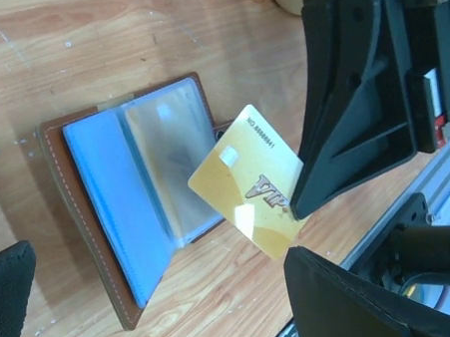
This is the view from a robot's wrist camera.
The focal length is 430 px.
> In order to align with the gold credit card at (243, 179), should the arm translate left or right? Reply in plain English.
To bring the tool in line with the gold credit card at (243, 179), nudge it right.
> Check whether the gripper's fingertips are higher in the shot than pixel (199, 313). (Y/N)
Y.
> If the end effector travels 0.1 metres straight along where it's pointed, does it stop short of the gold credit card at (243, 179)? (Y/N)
N
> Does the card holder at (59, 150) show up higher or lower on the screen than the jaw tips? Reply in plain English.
In the 2D image, the card holder at (59, 150) appears higher than the jaw tips.
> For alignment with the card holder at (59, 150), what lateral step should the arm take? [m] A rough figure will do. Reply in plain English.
The left/right gap between the gripper fingers and the card holder at (59, 150) measures 0.04 metres to the left.
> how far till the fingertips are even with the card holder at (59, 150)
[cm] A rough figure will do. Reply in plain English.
The forward distance from the fingertips along the tool axis to the card holder at (59, 150) is 5 centimetres.
